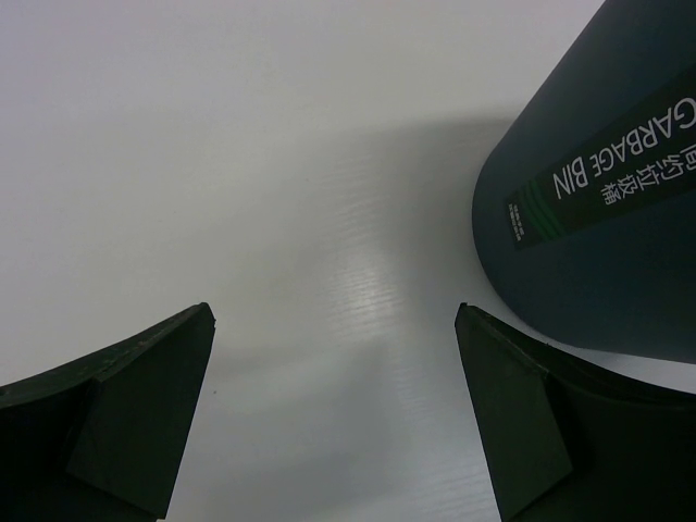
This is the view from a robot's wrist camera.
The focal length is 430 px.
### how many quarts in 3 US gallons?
12 quarts

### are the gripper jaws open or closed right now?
Open

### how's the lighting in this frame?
It's fairly dim, with a soft glare spot on the pale surface.

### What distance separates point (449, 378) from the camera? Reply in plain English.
Looks like 25.0 centimetres.

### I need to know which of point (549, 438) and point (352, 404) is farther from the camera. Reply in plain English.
That's point (352, 404).

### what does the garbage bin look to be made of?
Probably plastic

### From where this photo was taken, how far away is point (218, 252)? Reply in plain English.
The camera is 25.4 centimetres from point (218, 252).

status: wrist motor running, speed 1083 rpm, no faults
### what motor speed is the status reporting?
1083 rpm

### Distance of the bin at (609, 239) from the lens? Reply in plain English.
14.2 centimetres or so.

